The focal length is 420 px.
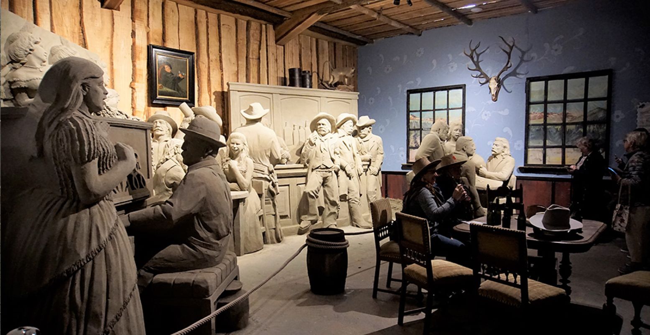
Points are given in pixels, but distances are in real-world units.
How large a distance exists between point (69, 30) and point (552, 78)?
8.09 meters

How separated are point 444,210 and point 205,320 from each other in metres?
2.30

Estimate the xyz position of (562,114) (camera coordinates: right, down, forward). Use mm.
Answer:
(4450, -982, 7836)

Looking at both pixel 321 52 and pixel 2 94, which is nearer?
pixel 2 94

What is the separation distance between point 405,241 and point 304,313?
1195 mm

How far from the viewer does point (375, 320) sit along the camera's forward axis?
377 cm

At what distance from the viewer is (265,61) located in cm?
849

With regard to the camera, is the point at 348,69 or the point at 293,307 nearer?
the point at 293,307

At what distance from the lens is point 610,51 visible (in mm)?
7363

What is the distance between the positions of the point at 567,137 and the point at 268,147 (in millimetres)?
5535

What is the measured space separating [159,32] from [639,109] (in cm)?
814

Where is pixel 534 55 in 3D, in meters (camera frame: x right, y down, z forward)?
(4.04, -2.15, 8.09)

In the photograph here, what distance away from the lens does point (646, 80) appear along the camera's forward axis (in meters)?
7.07

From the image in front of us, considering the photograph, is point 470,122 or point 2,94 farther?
point 470,122

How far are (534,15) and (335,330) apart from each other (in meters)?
7.39

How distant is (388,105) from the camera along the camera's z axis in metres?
10.2

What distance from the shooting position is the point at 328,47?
32.8ft

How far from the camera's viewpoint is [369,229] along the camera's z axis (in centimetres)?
769

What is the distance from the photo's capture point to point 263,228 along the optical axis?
21.6ft

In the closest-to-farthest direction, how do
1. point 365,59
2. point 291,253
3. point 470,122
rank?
point 291,253
point 470,122
point 365,59

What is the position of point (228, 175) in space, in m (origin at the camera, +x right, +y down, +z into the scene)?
(-1.36, 0.11, 5.91)

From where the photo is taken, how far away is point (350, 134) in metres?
8.01

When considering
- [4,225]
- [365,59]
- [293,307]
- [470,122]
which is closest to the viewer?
[4,225]
